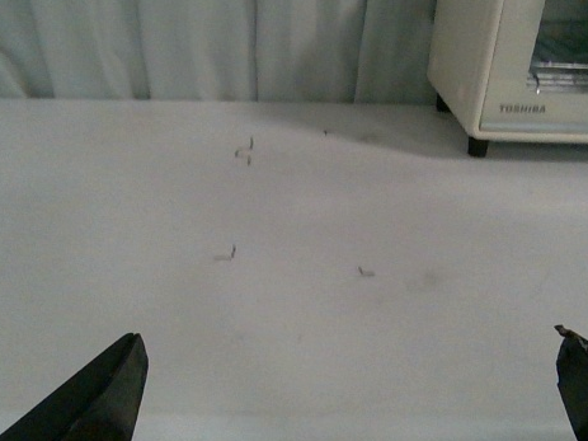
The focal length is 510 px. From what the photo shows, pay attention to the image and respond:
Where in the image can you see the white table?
(145, 238)

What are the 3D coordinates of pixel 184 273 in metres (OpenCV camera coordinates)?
(-0.080, 0.039, 0.371)

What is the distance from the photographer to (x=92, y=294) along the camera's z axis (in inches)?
13.82

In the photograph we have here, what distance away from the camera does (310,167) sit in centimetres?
53.3

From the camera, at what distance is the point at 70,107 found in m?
0.668

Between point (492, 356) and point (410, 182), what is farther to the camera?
point (410, 182)

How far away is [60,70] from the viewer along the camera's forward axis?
650 mm

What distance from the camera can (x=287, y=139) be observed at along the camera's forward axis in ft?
1.957

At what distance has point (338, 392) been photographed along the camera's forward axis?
281 mm

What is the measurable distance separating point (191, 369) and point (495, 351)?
18.4 cm

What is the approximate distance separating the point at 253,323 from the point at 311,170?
9.23 inches

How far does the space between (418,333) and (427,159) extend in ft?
0.893

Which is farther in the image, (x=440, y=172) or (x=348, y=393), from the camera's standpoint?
(x=440, y=172)

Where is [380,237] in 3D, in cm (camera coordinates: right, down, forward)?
(7.1, 1.4, 41.5)

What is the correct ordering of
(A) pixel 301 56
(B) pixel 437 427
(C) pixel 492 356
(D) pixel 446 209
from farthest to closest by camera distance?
(A) pixel 301 56 > (D) pixel 446 209 > (C) pixel 492 356 > (B) pixel 437 427

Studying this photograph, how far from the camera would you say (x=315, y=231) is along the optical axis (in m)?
0.423

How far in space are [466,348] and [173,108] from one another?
508 millimetres

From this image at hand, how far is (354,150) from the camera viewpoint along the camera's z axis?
56.8cm
